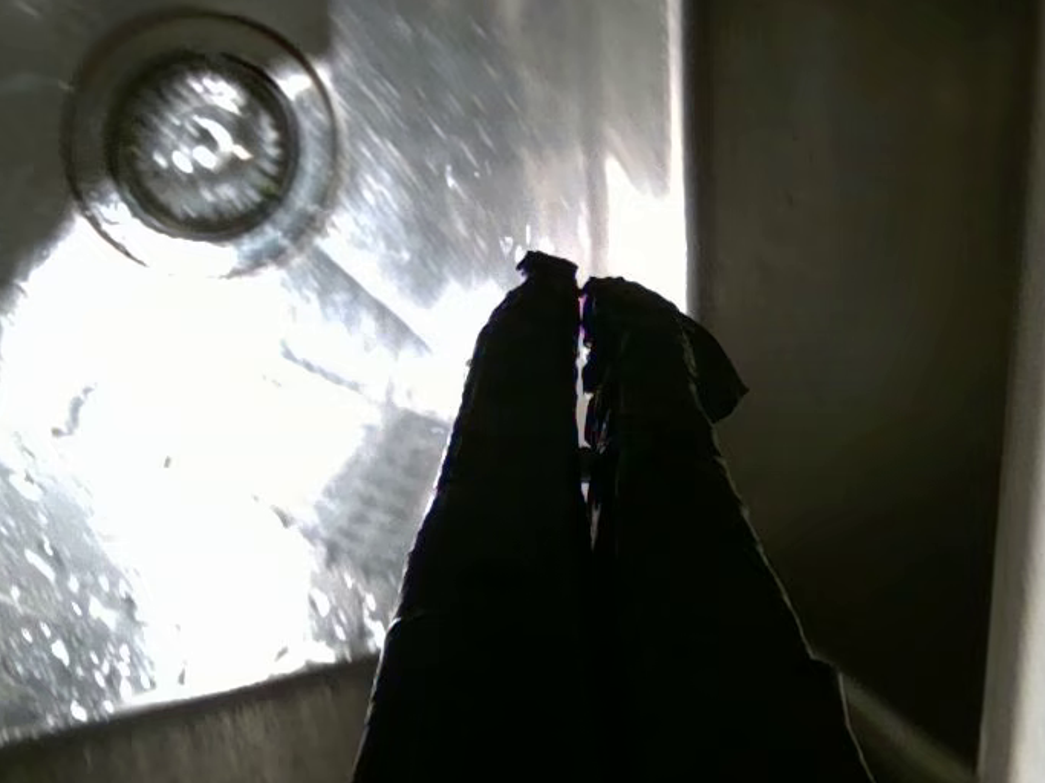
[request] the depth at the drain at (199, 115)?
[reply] 42.8 centimeters.
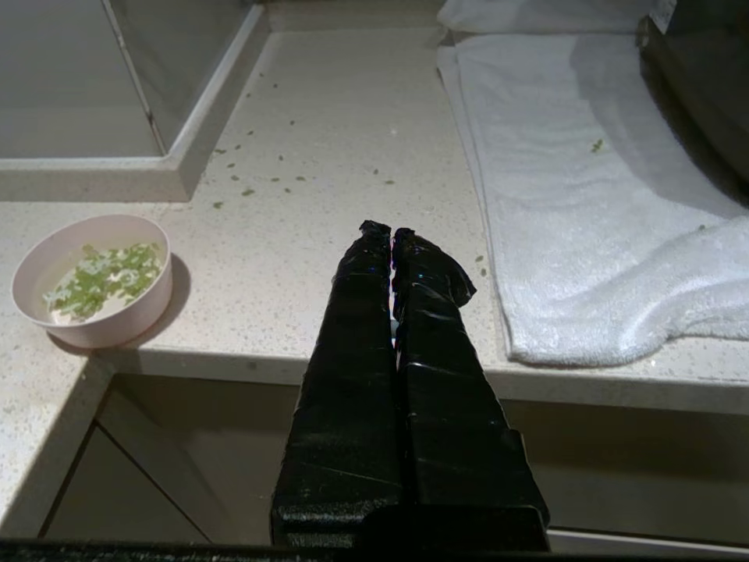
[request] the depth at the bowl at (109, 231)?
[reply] 43.2 centimeters.
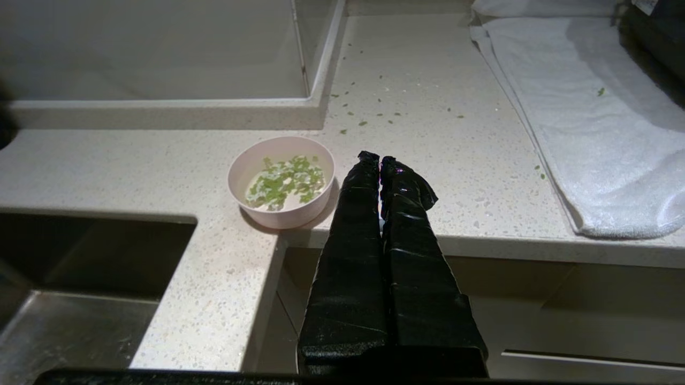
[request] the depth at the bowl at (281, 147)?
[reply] 42.7 centimeters.
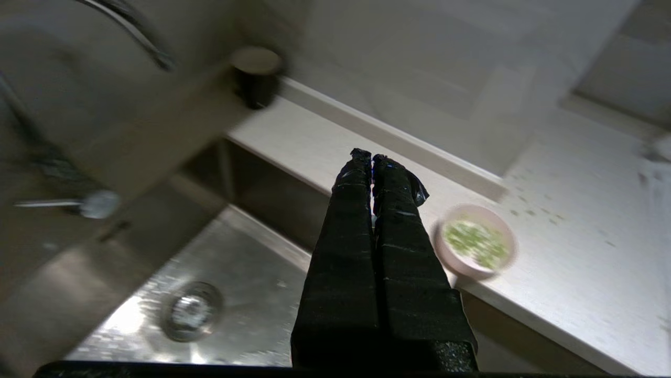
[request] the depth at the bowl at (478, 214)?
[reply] 55.4 centimeters.
